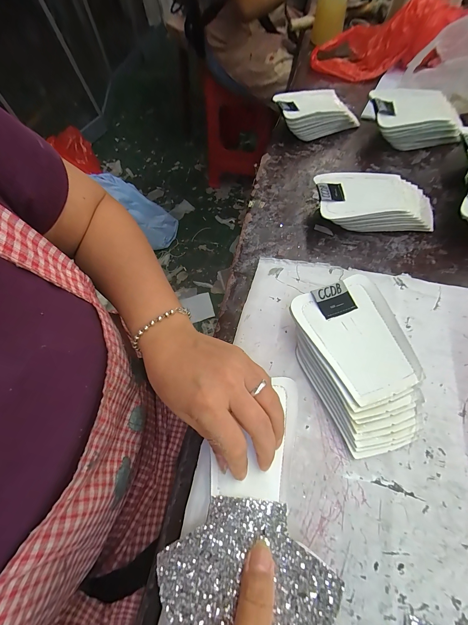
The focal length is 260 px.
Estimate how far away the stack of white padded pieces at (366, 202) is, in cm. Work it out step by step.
Edge pixels: (319, 203), (431, 204)
Physical size ≈ 15.1 cm
Apparent size = sqrt((431 - 319)^2 + (204 - 203)^2) = 112 px
Distance = focal length * physical size / apparent size = 260 * 15.1 / 112 = 35.1 cm
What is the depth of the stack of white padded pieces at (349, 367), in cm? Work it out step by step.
Edge pixels: (319, 288), (404, 446)
Physical size ≈ 16.4 cm
Apparent size = sqrt((404 - 319)^2 + (446 - 288)^2) = 179 px
Distance = focal length * physical size / apparent size = 260 * 16.4 / 179 = 23.8 cm
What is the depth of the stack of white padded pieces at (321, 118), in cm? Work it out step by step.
Edge pixels: (272, 98), (359, 125)
Physical size ≈ 15.7 cm
Apparent size = sqrt((359 - 272)^2 + (125 - 98)^2) = 91 px
Distance = focal length * physical size / apparent size = 260 * 15.7 / 91 = 44.9 cm
